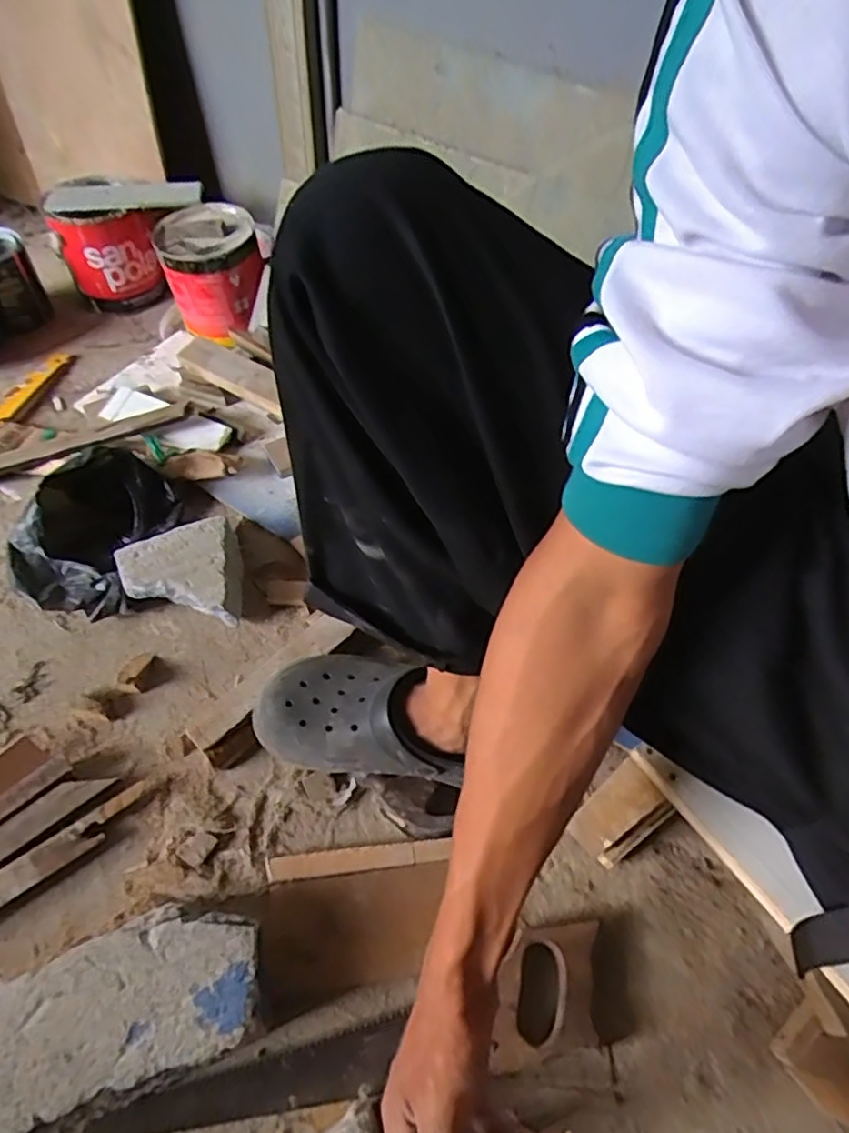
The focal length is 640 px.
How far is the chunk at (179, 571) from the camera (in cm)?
75.3
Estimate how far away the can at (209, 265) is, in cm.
101.2
